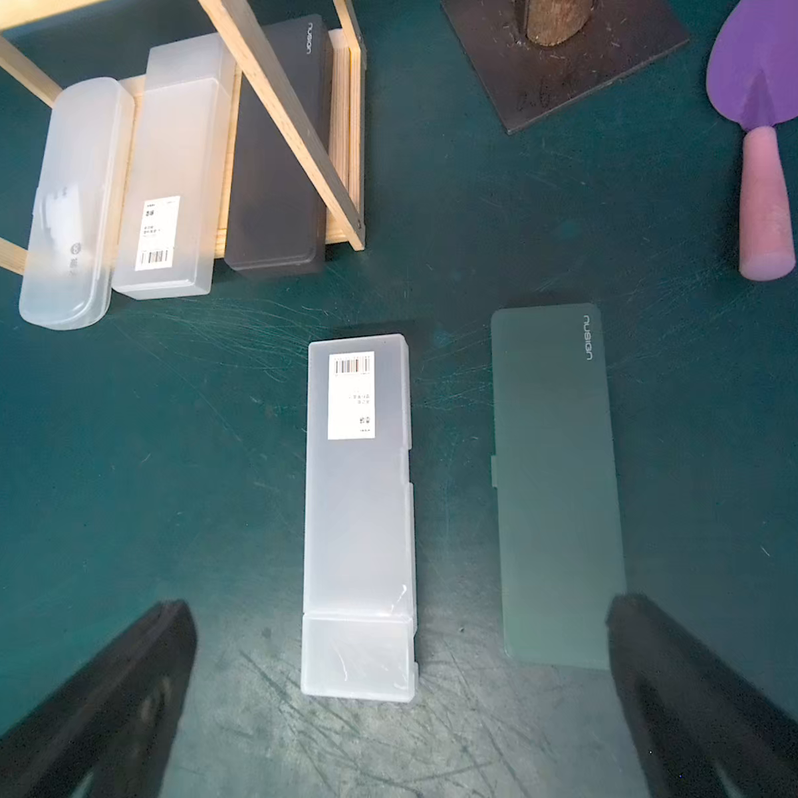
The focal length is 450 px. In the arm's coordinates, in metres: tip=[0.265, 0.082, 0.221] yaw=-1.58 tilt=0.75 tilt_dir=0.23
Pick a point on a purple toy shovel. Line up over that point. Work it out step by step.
Purple toy shovel: pixel (771, 54)
Where the gripper would land: (462, 548)
Error right in the picture ≈ 0.226 m
Error up in the picture ≈ 0.313 m
Picture right, in the arm's axes = (cos(yaw), sin(yaw)) = (cos(-1.58), sin(-1.58)) = (-0.009, -1.000)
Picture up, in the arm's axes = (-sin(yaw), cos(yaw)) = (1.000, -0.009)
Move = error right × picture right + error up × picture up = 0.226 × (-0.009, -1.000) + 0.313 × (1.000, -0.009) = (0.311, -0.229) m
Goal = tip + move = (0.265, 0.082) + (0.311, -0.229) = (0.576, -0.147) m
Length of the move = √(0.311² + (-0.229)²) = 0.386 m
Already lined up (within 0.02 m)? 0.386 ≥ 0.02, so no
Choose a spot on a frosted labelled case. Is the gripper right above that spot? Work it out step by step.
Frosted labelled case: pixel (358, 508)
Where the gripper would land: (462, 548)
Error right in the picture ≈ -0.065 m
Error up in the picture ≈ 0.023 m
Picture right, in the arm's axes = (cos(yaw), sin(yaw)) = (cos(-1.58), sin(-1.58)) = (-0.009, -1.000)
Picture up, in the arm's axes = (-sin(yaw), cos(yaw)) = (1.000, -0.009)
Move = error right × picture right + error up × picture up = -0.065 × (-0.009, -1.000) + 0.023 × (1.000, -0.009) = (0.024, 0.065) m
Goal = tip + move = (0.265, 0.082) + (0.024, 0.065) = (0.289, 0.147) m
Length of the move = √(0.024² + 0.065²) = 0.069 m
Lined up (within 0.02 m)? 0.069 ≥ 0.02, so no
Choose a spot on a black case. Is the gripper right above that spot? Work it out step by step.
Black case: pixel (274, 203)
Where the gripper would land: (462, 548)
Error right in the picture ≈ -0.128 m
Error up in the picture ≈ 0.227 m
Picture right, in the arm's axes = (cos(yaw), sin(yaw)) = (cos(-1.58), sin(-1.58)) = (-0.009, -1.000)
Picture up, in the arm's axes = (-sin(yaw), cos(yaw)) = (1.000, -0.009)
Move = error right × picture right + error up × picture up = -0.128 × (-0.009, -1.000) + 0.227 × (1.000, -0.009) = (0.228, 0.126) m
Goal = tip + move = (0.265, 0.082) + (0.228, 0.126) = (0.493, 0.208) m
Length of the move = √(0.228² + 0.126²) = 0.260 m
Lined up (within 0.02 m)? 0.260 ≥ 0.02, so no
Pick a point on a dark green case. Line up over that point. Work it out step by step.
Dark green case: pixel (553, 430)
Where the gripper would land: (462, 548)
Error right in the picture ≈ 0.060 m
Error up in the picture ≈ 0.069 m
Picture right, in the arm's axes = (cos(yaw), sin(yaw)) = (cos(-1.58), sin(-1.58)) = (-0.009, -1.000)
Picture up, in the arm's axes = (-sin(yaw), cos(yaw)) = (1.000, -0.009)
Move = error right × picture right + error up × picture up = 0.060 × (-0.009, -1.000) + 0.069 × (1.000, -0.009) = (0.068, -0.061) m
Goal = tip + move = (0.265, 0.082) + (0.068, -0.061) = (0.333, 0.021) m
Length of the move = √(0.068² + (-0.061)²) = 0.091 m
Already lined up (within 0.02 m)? 0.091 ≥ 0.02, so no
